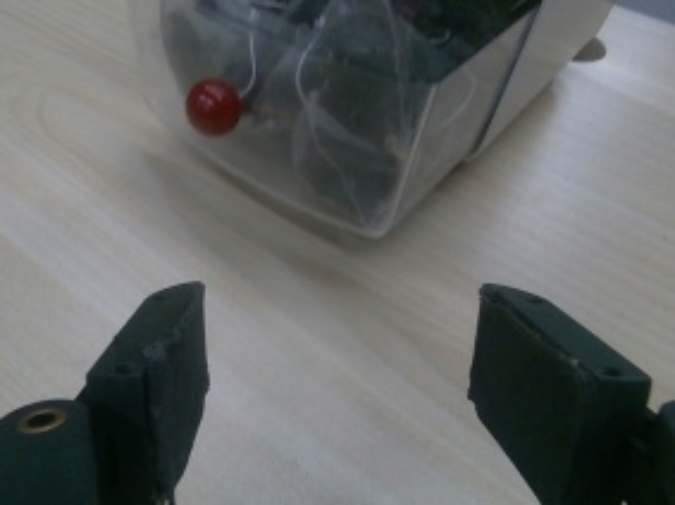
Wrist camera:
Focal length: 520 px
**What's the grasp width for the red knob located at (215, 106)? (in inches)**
0.7

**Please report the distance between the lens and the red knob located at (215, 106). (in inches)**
6.1

